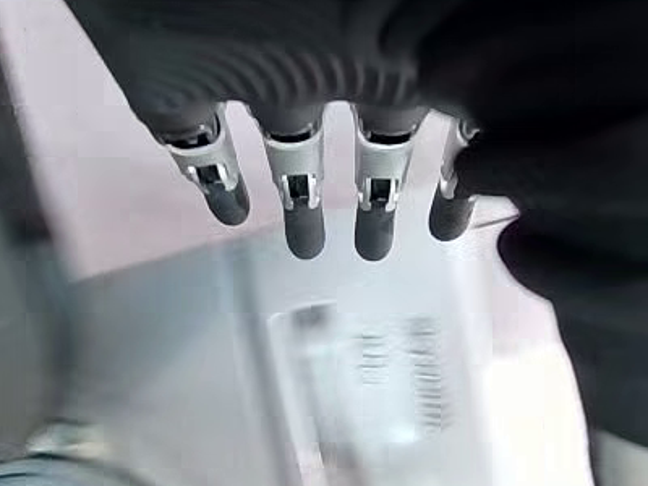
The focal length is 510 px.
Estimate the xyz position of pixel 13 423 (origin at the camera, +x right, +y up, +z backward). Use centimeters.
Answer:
(-20.9, -12.3, -34.1)

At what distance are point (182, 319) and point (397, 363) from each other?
151 millimetres

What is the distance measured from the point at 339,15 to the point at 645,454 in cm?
7.8

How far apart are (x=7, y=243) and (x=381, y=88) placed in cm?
22.8

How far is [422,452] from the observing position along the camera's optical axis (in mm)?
303

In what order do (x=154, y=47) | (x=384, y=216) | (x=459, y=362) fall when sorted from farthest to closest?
1. (x=459, y=362)
2. (x=384, y=216)
3. (x=154, y=47)

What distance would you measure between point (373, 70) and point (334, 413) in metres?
0.272

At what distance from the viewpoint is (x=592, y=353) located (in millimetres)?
73

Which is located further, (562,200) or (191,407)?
(191,407)

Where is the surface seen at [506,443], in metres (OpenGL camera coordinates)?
(0.111, -0.122, -0.292)

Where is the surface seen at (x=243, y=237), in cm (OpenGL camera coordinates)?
(-5.1, 0.3, -33.2)

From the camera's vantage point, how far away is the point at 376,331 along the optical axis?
31.0cm

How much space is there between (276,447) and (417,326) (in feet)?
0.423

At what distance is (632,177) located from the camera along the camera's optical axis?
0.057 metres

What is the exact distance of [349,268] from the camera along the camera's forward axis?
31.2 centimetres

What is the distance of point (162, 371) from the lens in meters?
0.357

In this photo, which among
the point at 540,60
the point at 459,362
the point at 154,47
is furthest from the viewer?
the point at 459,362

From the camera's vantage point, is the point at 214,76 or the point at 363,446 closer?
the point at 214,76

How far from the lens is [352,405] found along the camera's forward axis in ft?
1.029

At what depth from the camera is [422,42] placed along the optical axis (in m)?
0.070

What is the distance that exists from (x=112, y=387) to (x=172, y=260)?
0.111m

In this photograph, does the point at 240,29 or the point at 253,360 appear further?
the point at 253,360

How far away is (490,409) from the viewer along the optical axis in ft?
0.965
